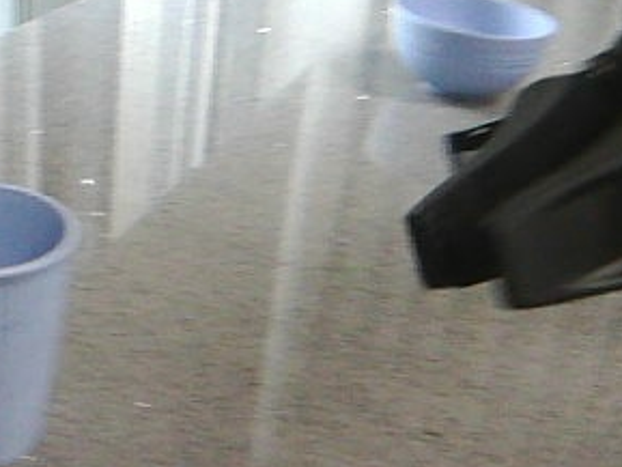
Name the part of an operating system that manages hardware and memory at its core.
The kernel
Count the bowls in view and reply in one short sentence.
There is one bowl in view.
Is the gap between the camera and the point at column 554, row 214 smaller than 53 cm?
Yes.
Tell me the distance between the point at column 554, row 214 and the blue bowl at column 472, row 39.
67.8 cm.
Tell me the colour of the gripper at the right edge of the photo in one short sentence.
The gripper is black.
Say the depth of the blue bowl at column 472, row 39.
95.1 cm.
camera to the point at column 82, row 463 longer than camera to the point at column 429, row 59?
No.
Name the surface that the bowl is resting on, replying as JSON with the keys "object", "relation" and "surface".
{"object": "bowl", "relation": "on", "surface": "shiny brownish-grey tabletop"}
